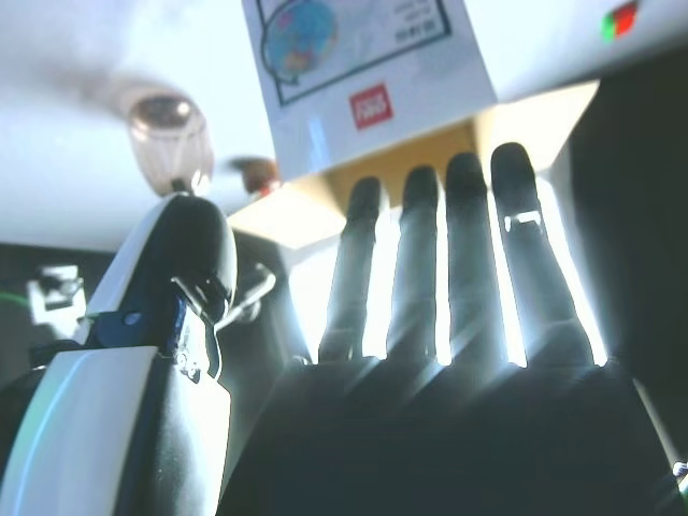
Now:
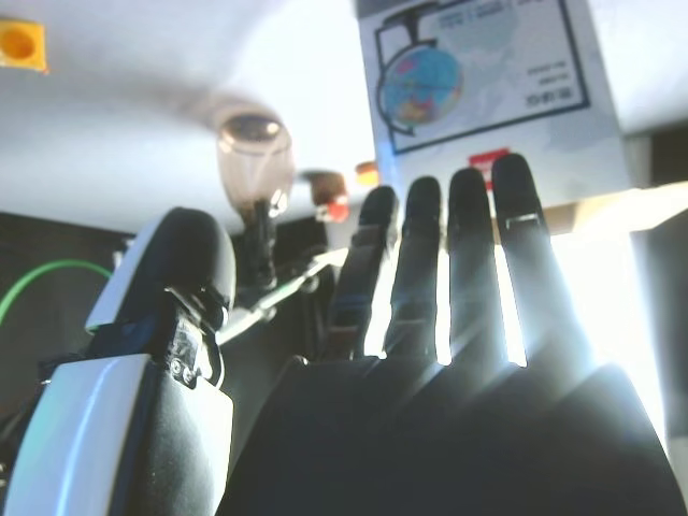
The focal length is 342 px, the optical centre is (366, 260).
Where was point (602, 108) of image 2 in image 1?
[462, 34]
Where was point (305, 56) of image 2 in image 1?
[197, 27]
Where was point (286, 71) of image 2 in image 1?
[182, 45]
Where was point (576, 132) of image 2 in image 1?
[442, 60]
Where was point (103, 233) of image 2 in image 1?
[36, 250]
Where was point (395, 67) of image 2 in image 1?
[275, 23]
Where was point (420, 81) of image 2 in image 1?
[300, 32]
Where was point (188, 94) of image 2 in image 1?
[85, 78]
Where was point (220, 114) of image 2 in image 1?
[126, 98]
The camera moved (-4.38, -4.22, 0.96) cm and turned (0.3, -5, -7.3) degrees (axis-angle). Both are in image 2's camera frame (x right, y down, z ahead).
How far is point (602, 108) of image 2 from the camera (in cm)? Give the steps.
In image 1: (462, 34)
Lens distortion: too large to triangulate
Depth ≈ 19.9 cm
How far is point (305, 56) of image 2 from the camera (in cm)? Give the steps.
In image 1: (197, 27)
Lens distortion: too large to triangulate
Depth ≈ 29.8 cm
